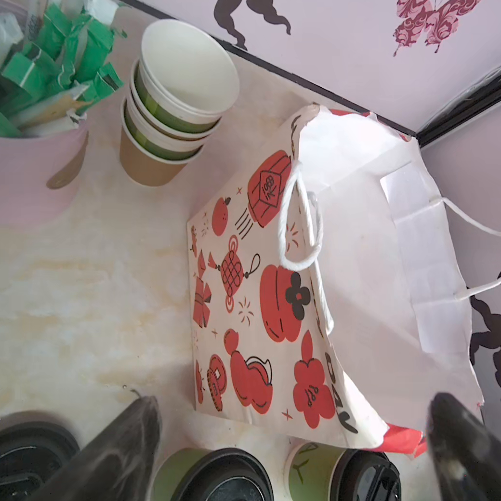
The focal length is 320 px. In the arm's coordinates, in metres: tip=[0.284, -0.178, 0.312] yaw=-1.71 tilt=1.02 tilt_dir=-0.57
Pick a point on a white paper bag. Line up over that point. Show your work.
White paper bag: at (354, 266)
Where the gripper would land: (117, 397)
Gap right in the picture ≈ 0.182 m
Gap up in the picture ≈ 0.117 m
Picture right, in the arm's axes = (cos(yaw), sin(yaw)) = (cos(-1.71), sin(-1.71)) = (-0.139, -0.990)
Picture up, in the arm's axes = (-sin(yaw), cos(yaw)) = (0.990, -0.139)
Move = gap right × picture right + gap up × picture up = 0.182 × (-0.139, -0.990) + 0.117 × (0.990, -0.139) = (0.091, -0.196) m
New position = tip + move = (0.284, -0.178) + (0.091, -0.196) = (0.375, -0.374) m
Distance to move = √(0.091² + (-0.196)²) = 0.216 m
Lined up already (within 0.02 m)? 0.216 ≥ 0.02, so no
